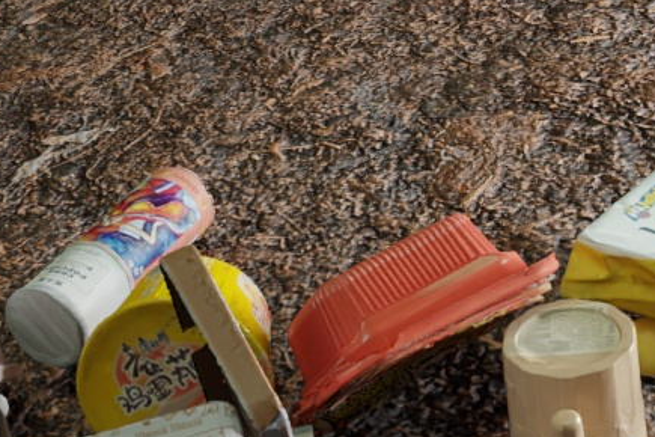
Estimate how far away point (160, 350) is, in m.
0.924
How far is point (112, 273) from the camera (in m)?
1.085
